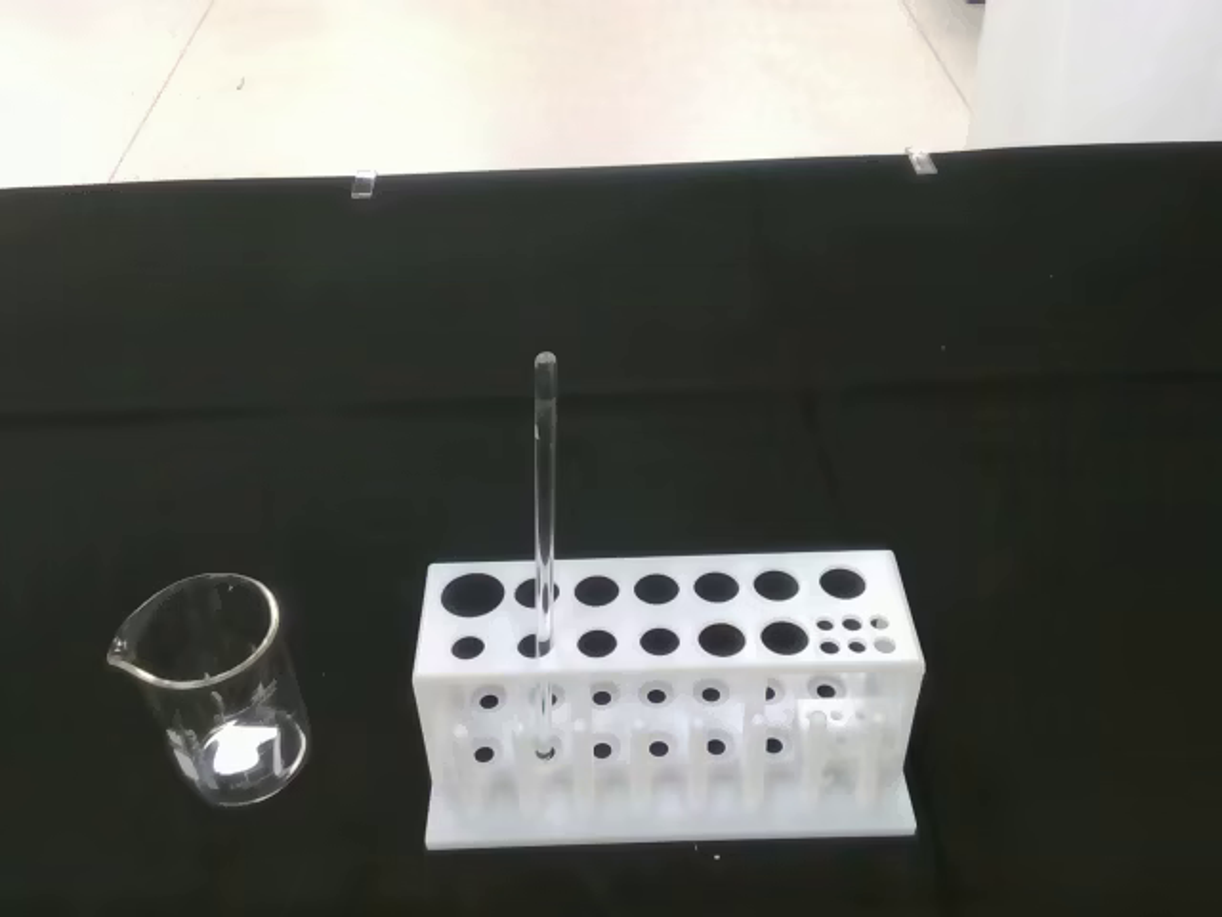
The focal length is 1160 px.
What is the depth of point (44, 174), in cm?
257.2
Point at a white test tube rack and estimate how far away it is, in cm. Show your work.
Position in the image: (659, 717)
Edges: (417, 706), (919, 690)
Apparent size = √((919 - 417)² + (706 - 690)²) = 502 px
Physical size ≈ 22.7 cm
Distance from the camera = focal length · physical size / apparent size = 1160 · 22.7 / 502 = 52.5 cm
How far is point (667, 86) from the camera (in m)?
2.852
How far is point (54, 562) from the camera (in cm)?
69.8
